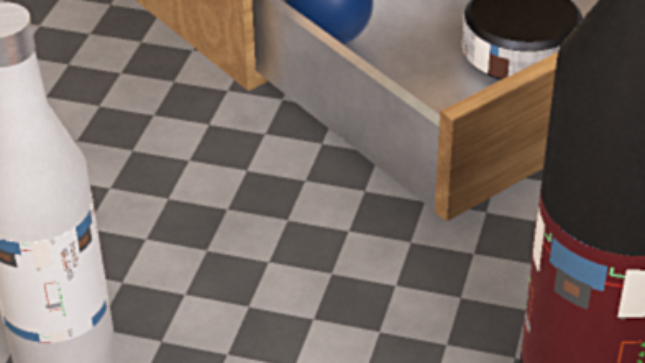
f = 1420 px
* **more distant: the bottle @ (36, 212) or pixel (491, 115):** Pixel (491, 115)
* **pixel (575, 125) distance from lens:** 64cm
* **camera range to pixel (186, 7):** 106cm
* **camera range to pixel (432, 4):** 110cm
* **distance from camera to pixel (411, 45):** 106cm
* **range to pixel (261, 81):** 104cm
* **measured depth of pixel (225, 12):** 101cm
